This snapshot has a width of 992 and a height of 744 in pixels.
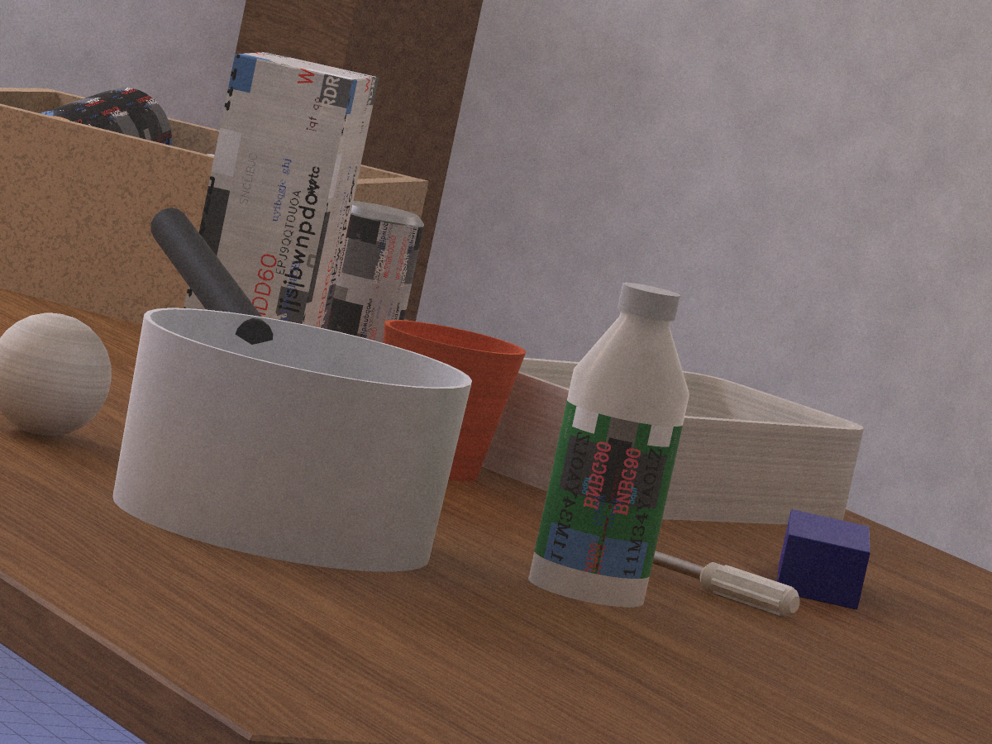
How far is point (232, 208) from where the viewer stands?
2.308 m

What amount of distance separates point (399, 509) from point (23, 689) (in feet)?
7.577

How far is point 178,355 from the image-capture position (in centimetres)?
201.3

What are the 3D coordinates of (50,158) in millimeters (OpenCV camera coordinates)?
(-299, -143, 2729)

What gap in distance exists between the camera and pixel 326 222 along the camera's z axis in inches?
90.93

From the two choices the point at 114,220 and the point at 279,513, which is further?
the point at 114,220

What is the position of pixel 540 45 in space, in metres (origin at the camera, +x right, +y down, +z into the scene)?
(0.055, -0.407, 5.084)

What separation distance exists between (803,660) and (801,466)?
42.6 cm

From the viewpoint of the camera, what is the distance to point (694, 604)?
83.54 inches

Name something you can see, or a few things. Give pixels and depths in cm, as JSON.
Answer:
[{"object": "ball", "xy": [52, 374], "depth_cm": 217.6}, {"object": "pot", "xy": [283, 429], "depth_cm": 199.3}]

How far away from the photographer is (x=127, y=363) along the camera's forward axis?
253.5 centimetres

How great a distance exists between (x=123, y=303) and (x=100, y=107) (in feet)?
0.514

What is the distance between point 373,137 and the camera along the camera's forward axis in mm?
4714

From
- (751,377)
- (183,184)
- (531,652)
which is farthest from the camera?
(751,377)

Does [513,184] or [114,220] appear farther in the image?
[513,184]

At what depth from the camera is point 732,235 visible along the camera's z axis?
5.273 metres

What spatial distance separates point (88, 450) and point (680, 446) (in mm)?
369

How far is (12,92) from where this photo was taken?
286.4 centimetres
